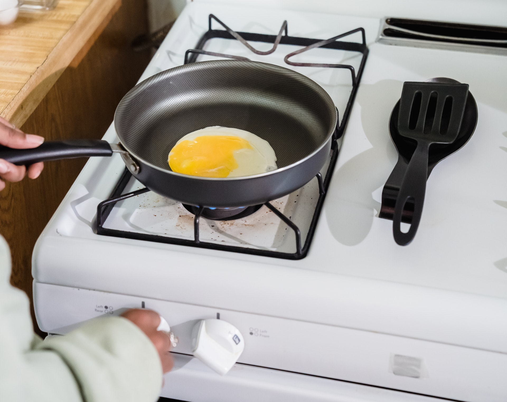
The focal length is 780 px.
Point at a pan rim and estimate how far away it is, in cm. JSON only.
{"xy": [245, 177], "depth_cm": 79.8}
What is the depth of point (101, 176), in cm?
94.6
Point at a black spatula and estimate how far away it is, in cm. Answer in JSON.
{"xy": [426, 129], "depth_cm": 94.7}
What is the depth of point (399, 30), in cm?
112.6
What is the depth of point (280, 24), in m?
1.17
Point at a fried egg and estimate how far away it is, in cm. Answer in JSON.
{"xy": [222, 153], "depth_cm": 92.7}
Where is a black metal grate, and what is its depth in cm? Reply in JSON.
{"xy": [334, 146], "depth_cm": 95.5}
